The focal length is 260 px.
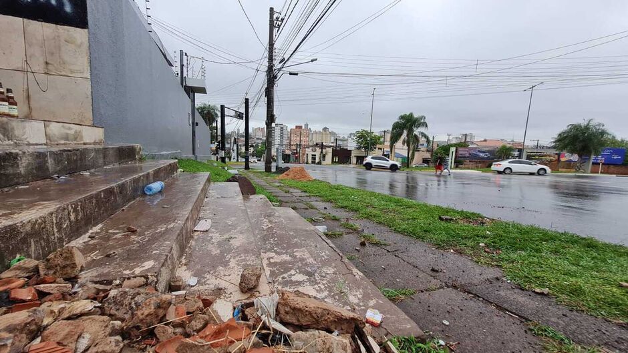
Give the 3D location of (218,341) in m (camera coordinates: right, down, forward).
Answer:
(-0.33, 0.56, 0.88)

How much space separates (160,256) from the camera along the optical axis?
1.28 meters

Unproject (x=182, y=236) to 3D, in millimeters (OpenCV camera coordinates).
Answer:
(-877, 400, 1703)

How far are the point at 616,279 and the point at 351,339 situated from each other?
8.13 feet

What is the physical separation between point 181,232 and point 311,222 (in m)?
2.21

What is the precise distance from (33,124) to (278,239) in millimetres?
2805

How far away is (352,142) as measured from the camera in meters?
61.2

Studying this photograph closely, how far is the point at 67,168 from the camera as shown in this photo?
2.31 meters

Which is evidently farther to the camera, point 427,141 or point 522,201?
point 427,141

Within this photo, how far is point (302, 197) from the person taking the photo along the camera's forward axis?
230 inches

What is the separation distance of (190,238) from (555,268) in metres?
3.08

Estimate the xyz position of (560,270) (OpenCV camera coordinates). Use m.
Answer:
(2.12, 0.81, 2.20)

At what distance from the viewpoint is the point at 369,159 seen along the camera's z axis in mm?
22156

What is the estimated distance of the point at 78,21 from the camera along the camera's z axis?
3.30 metres

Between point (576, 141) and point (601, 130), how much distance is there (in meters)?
2.24

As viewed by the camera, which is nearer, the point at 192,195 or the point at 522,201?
the point at 192,195

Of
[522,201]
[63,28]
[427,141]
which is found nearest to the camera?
[63,28]

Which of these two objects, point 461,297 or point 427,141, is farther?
point 427,141

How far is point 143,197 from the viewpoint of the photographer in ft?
8.32

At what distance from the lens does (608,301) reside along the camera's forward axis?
171 cm

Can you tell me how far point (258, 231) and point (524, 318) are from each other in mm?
2157

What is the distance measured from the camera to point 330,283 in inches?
63.6

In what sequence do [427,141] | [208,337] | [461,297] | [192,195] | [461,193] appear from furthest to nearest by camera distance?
[427,141]
[461,193]
[192,195]
[461,297]
[208,337]
